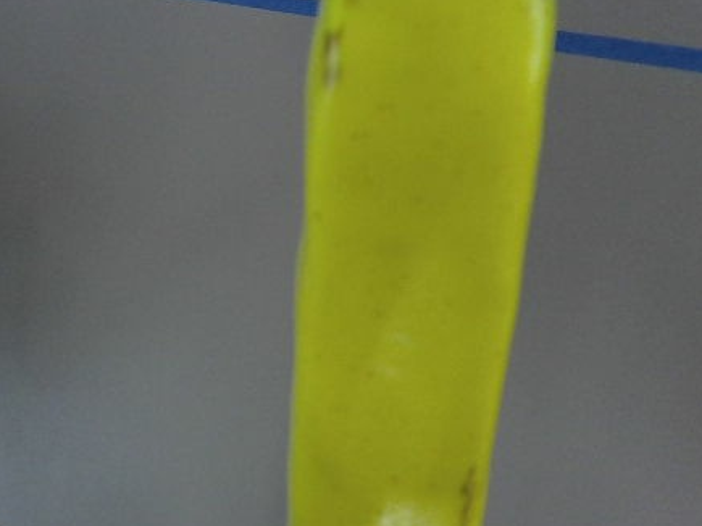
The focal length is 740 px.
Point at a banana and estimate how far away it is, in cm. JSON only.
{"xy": [434, 25], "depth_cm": 9.7}
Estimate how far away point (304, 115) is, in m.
0.410
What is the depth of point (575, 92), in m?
0.351
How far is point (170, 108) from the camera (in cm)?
44.7
